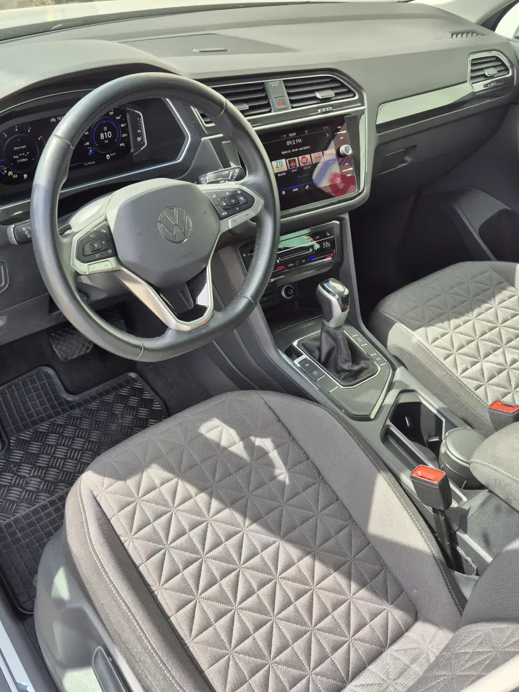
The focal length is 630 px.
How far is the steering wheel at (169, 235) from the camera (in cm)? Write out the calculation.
Opposite edges: (154, 72), (154, 362)
Actual span ≈ 39.5 cm
Apparent span = 362 - 72 = 290 px
Depth = focal length · actual span / apparent span = 630 · 39.5 / 290 = 85.8 cm
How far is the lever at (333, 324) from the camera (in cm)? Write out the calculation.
Opposite edges: (318, 284), (354, 384)
Actual span ≈ 19.7 cm
Apparent span = √((354 - 318)² + (384 - 284)²) = 106 px
Depth = focal length · actual span / apparent span = 630 · 19.7 / 106 = 117.1 cm
